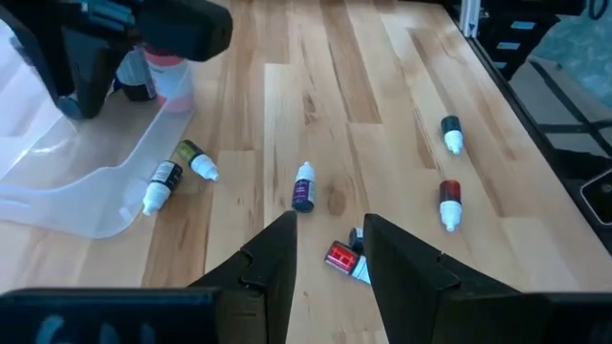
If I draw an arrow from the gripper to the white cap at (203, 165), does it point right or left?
left
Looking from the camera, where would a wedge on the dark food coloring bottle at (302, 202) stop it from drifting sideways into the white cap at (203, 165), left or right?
left
